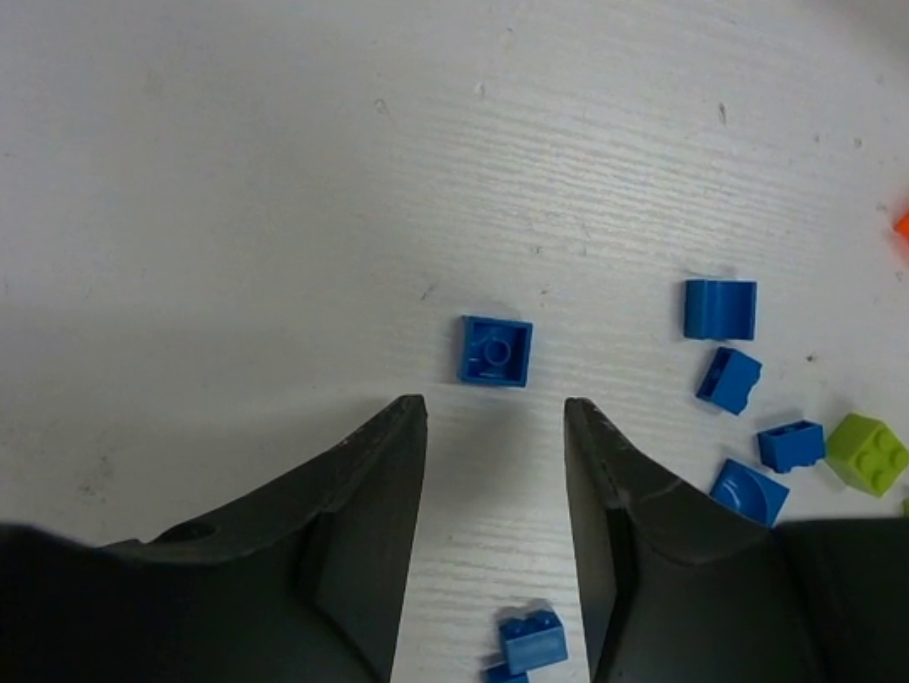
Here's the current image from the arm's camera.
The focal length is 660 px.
Q: If the camera turned toward the green brick @ (869, 452) and badly overshot, from which edge of the view would the green brick @ (869, 452) leave, right or left?
A: left
Q: To keep the green brick @ (869, 452) in view, which half of the photo should you cover, the right or left?
A: left
